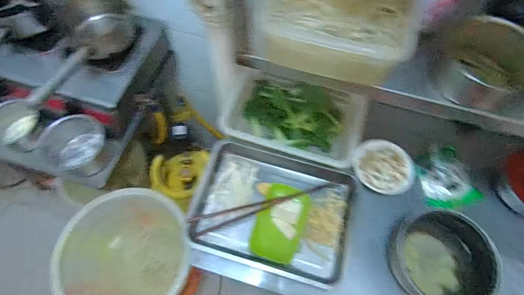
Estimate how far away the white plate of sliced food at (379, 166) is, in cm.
81.9
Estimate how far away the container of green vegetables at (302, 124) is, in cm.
86.3
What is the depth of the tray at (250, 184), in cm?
79.0
